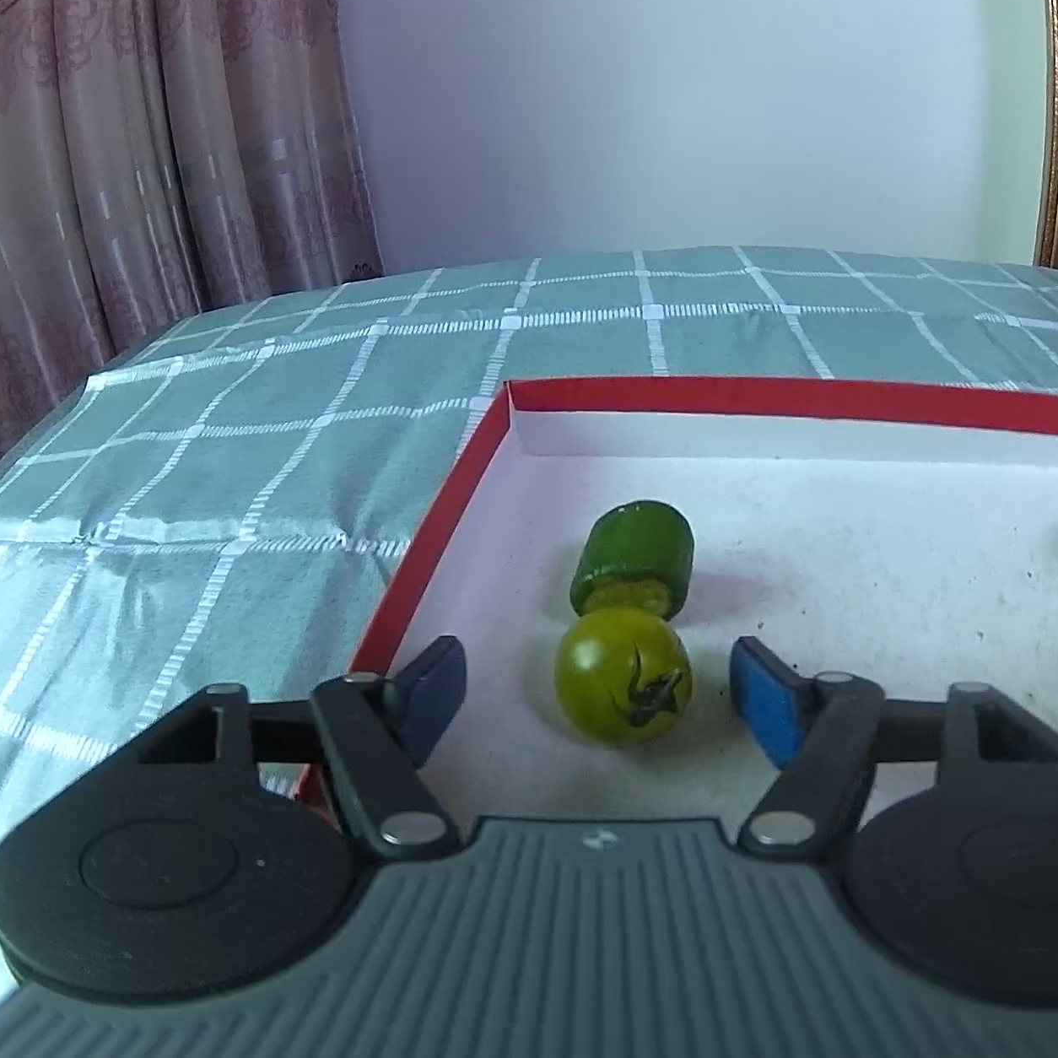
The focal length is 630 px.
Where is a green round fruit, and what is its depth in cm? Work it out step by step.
Position in the image: (623, 675)
Edge pixels: (610, 607), (634, 742)
Span in the image = sqrt((634 - 610)^2 + (742 - 607)^2) = 137 px
Actual span: about 3.2 cm
Distance = focal length * actual span / span in the image = 630 * 3.2 / 137 = 14.7 cm
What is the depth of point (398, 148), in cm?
102.3
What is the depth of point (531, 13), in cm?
82.8
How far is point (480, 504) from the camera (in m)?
0.219
